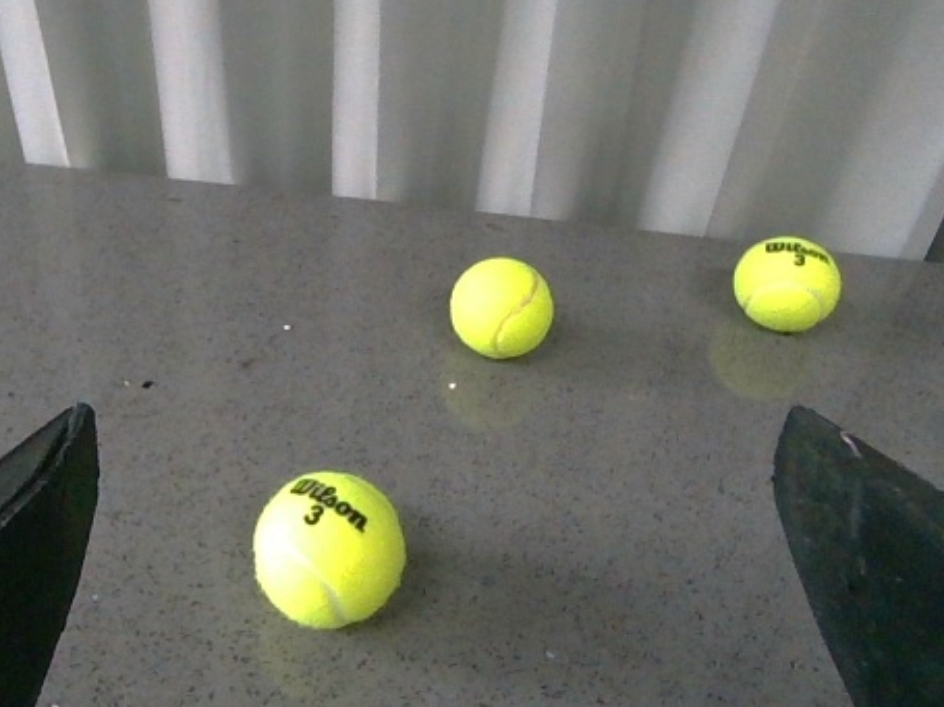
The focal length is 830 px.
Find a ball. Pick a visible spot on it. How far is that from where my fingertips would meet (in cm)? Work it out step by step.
Where the fingertips would meet: pixel (426, 442), depth ≈ 10.2 cm
Ball: pixel (328, 544), depth ≈ 34.7 cm
Ahead = object depth - fingertip depth = 34.7 - 10.2 = 24.5 cm
Right of the fingertips ≈ -1.9 cm
Down from the fingertips ≈ 9.5 cm
Straight-line distance = √(ahead² + right² + down²) = √(24.5² + (-1.9)² + 9.5²) = 26.3 cm
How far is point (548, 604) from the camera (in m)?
0.394
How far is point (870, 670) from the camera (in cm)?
8.4
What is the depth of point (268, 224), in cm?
70.5
